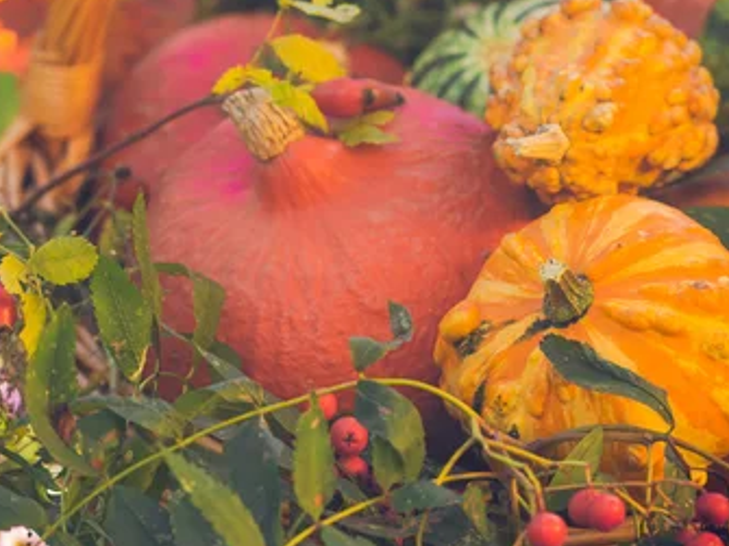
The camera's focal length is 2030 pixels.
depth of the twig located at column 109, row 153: 40 in
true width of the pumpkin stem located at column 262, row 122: 1 in
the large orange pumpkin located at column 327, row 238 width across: 7 in
